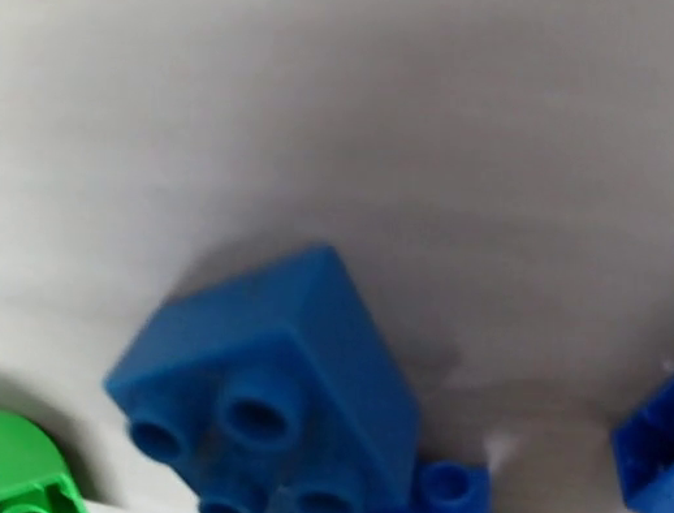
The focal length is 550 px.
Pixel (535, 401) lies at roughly 8 cm from the camera.
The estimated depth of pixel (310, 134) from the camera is 6 cm.
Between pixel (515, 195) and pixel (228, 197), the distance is 4 cm.
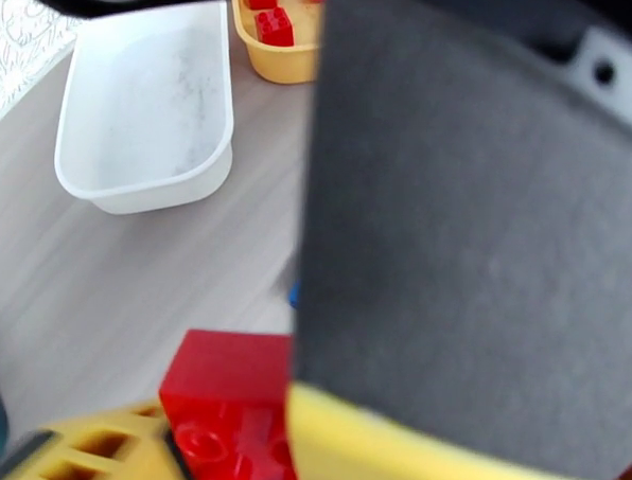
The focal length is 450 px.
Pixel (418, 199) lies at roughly 3 cm from the camera.
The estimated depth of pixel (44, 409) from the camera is 31 cm.
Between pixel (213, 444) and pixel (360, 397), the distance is 4 cm.
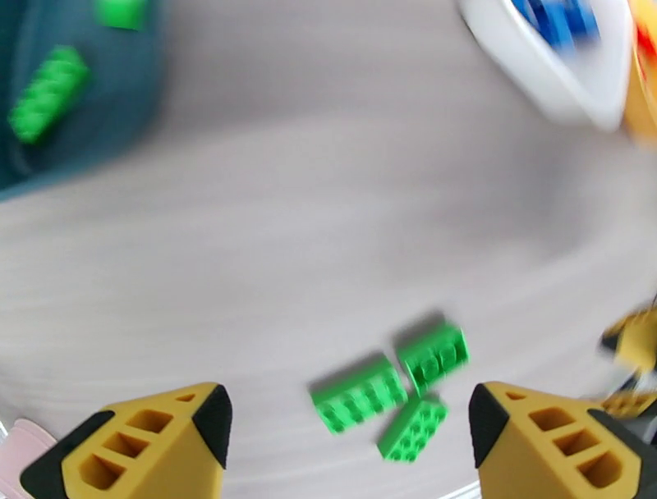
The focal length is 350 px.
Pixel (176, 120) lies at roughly 18 cm from the camera.
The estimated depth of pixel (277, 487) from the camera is 24 cm.
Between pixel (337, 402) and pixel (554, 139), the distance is 29 cm.
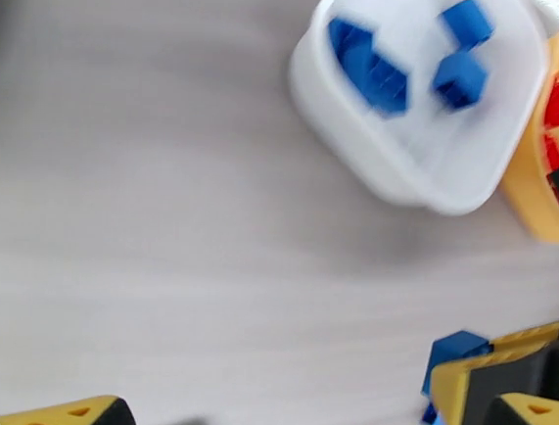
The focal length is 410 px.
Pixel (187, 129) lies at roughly 24 cm from the camera.
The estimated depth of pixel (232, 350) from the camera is 24 cm.
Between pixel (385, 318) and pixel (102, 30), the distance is 28 cm.
